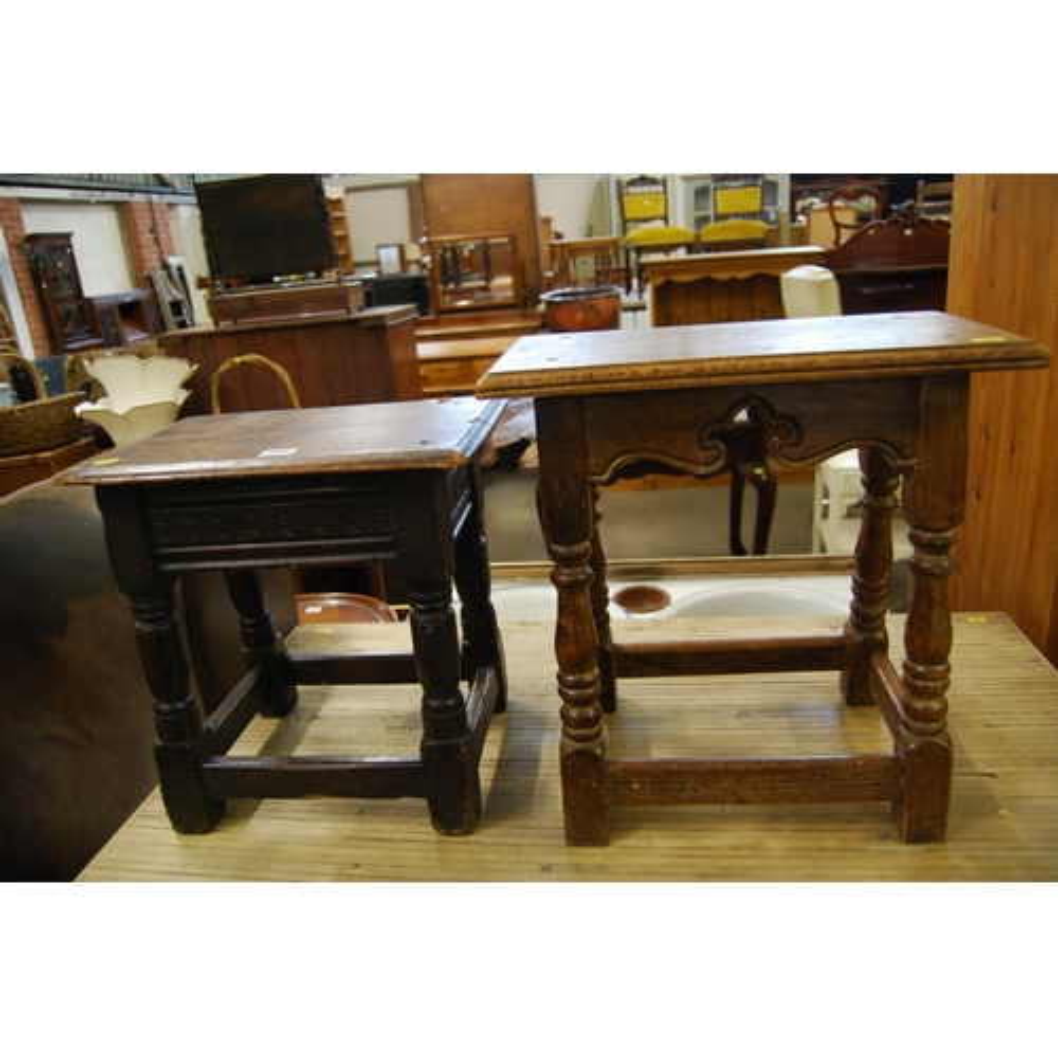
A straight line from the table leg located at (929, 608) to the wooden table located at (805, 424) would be 20 cm long.
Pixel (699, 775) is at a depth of 119 cm.
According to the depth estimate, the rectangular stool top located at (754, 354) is 108 cm from the camera.
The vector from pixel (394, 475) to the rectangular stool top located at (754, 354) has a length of 32 cm.
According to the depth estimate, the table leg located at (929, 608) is 114 cm from the camera.
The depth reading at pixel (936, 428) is 109 cm.
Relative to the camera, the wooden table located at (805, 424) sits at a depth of 111 cm.
